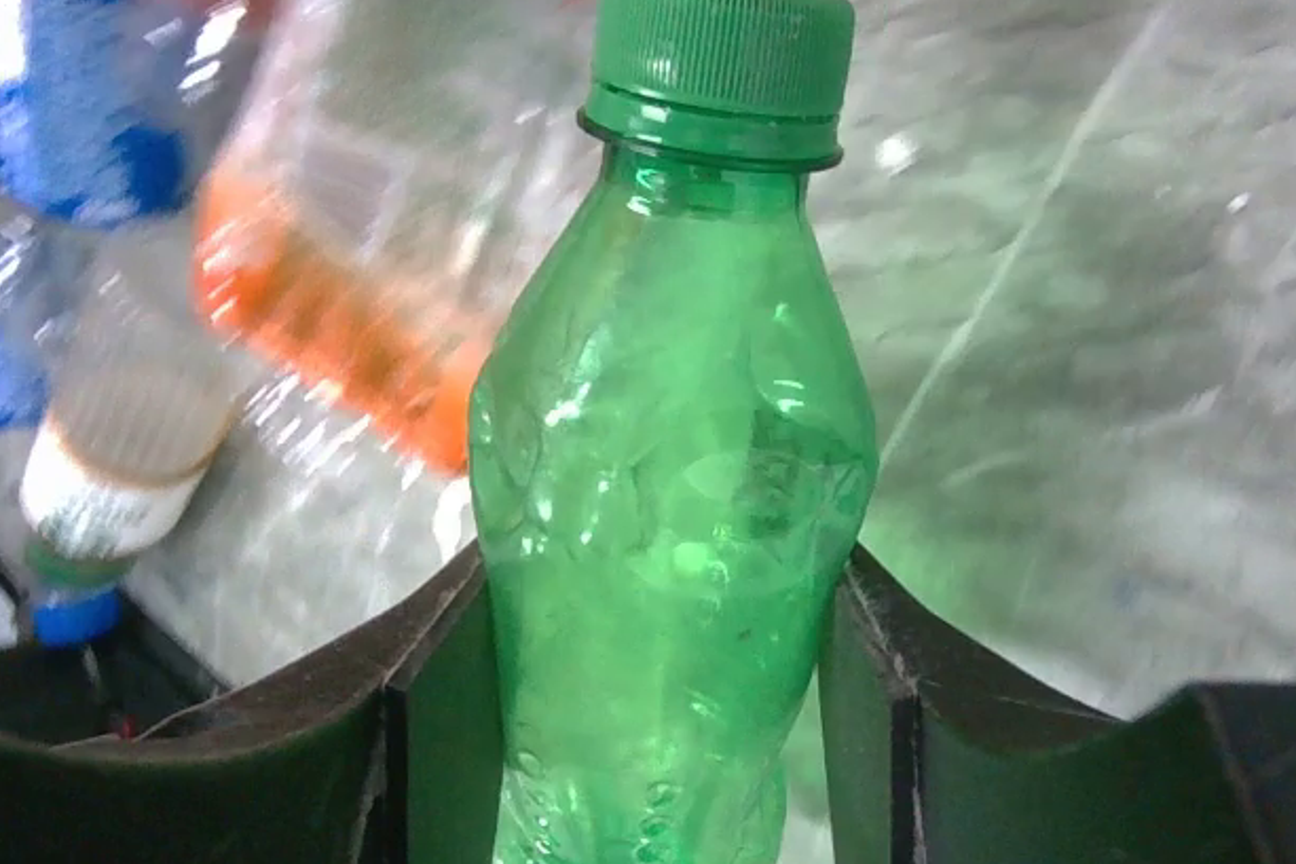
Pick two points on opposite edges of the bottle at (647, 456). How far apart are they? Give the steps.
True span ≈ 5.1 cm
Edge pixels: (470, 456), (876, 456)
Apparent span = 876 − 470 = 406 px
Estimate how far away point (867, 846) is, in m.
0.097
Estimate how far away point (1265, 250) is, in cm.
12.9
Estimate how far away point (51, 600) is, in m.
0.386
